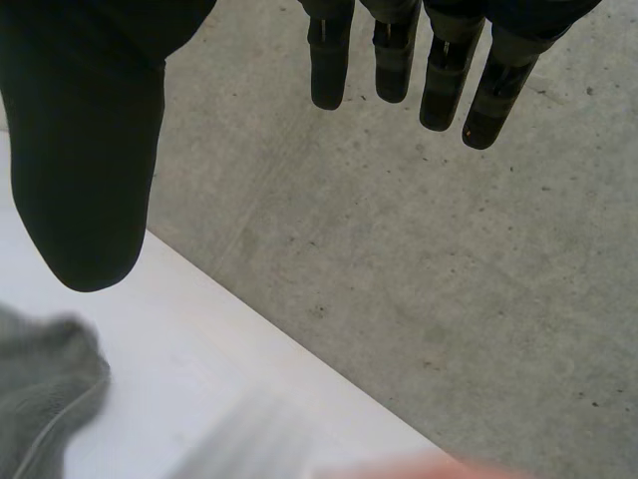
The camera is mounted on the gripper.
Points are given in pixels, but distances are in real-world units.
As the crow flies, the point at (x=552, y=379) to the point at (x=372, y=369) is 28.3 centimeters.
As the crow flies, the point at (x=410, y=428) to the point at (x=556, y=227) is 40.5 centimeters.
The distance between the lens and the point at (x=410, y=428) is 66.3 centimeters.
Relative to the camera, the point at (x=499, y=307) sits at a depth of 62.4 centimeters.
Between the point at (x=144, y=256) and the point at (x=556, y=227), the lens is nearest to the point at (x=556, y=227).
